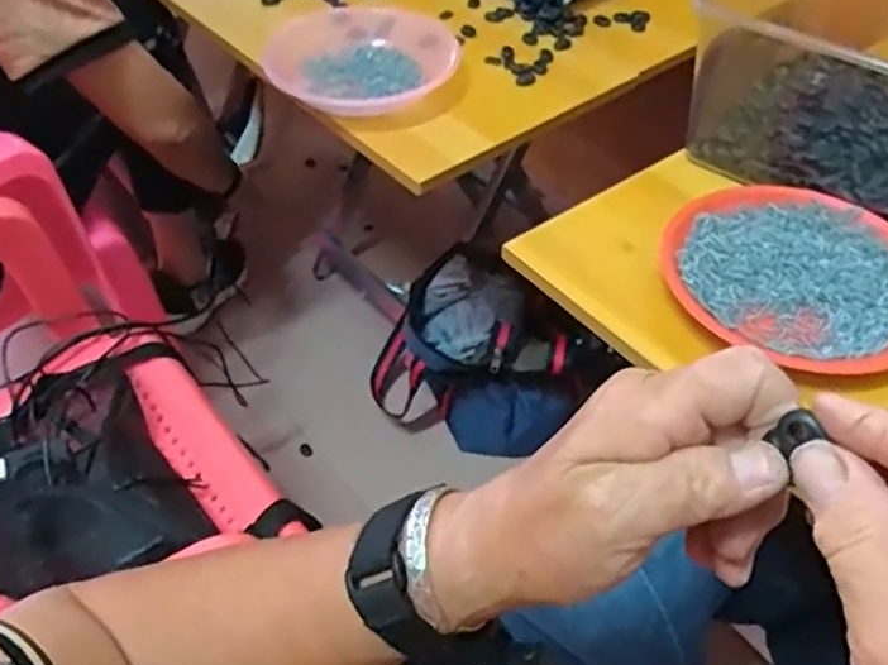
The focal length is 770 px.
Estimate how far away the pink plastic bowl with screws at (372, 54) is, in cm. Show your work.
Endpoints: (259, 59), (460, 59)
True span ≈ 21.2 cm
Span in pixels = 460 - 259 = 201 px
Distance from the camera = focal length · true span / span in pixels = 770 · 21.2 / 201 = 81.2 cm
